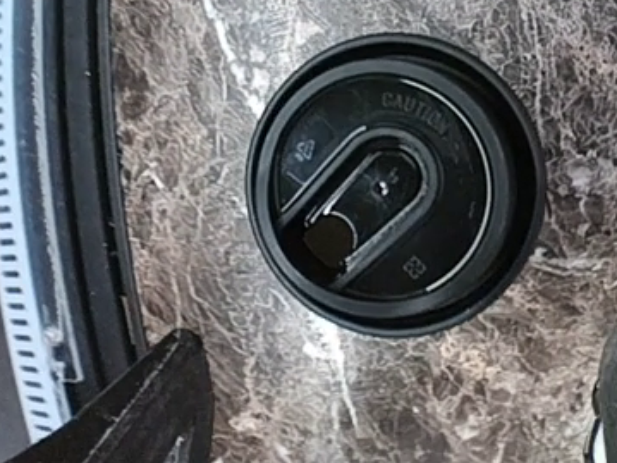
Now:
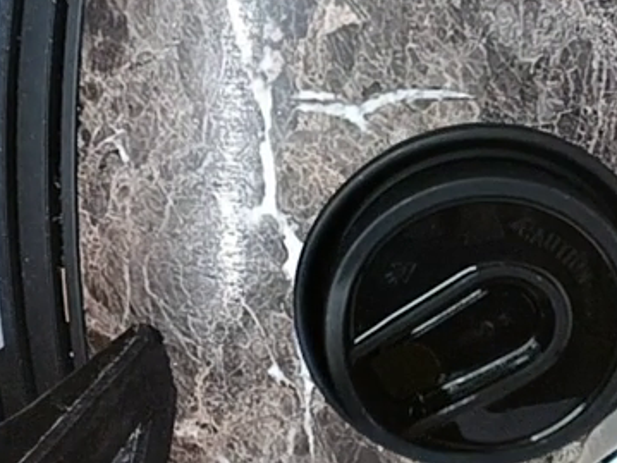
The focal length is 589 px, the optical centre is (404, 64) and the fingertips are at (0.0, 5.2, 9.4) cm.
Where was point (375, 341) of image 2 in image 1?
[295, 209]
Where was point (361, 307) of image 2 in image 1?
[282, 185]
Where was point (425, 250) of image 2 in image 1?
[319, 129]
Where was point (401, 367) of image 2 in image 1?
[326, 238]
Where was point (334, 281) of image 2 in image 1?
[258, 171]
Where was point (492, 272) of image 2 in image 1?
[369, 134]
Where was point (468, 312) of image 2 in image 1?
[364, 177]
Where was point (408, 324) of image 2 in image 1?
[316, 190]
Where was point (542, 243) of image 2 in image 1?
[402, 105]
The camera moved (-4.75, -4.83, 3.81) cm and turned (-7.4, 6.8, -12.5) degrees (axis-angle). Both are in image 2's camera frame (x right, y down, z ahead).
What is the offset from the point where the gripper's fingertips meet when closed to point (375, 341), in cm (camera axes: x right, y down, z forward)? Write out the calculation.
Same point in image 1: (295, 209)
Lens distortion: significant, but it mostly cancels in the depth
Corrected for the turn = (295, 209) rotated by (7.4, -6.8, 12.5) degrees = (203, 99)
Parallax in y = 99 - 341 = -242 px
Pixels from centre = 99 - 64 = 35 px
Depth = (focal length * move down - pixels from centre * move ahead) / parallax = (589 * (-4.83) - 35 * 3.81) / (-242) = (-2844.87 - 133.35) / (-242) = -2978.22 / (-242) = 12.3 cm
Right of the camera: about -0.7 cm
Down from the camera: about 6.2 cm
From the fingertips = (right, down, depth) - fingertips = (-0.7, 6.2, 12.3) - (0.0, 5.2, 9.4) = (-0.7, 1.0, 2.9) cm
Between the fingers? no
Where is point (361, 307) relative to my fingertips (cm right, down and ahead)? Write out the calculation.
Same point in image 1: (282, 185)
Lens distortion: significant, but it mostly cancels in the depth
Corrected for the turn = (282, 185) rotated by (7.4, -6.8, 12.5) degrees = (194, 73)
Parallax in y = 73 - 307 = -234 px
Pixels from centre = 73 - 64 = 9 px
Depth = (focal length * move down - pixels from centre * move ahead) / parallax = (589 * (-4.83) - 9 * 3.81) / (-234) = (-2844.87 - 34.29) / (-234) = -2879.16 / (-234) = 12.3 cm
Right of the camera: about -1.0 cm
Down from the camera: about 5.4 cm
From the fingertips = (right, down, depth) - fingertips = (-1.0, 5.4, 12.3) - (0.0, 5.2, 9.4) = (-1.0, 0.2, 2.9) cm
Between the fingers? no
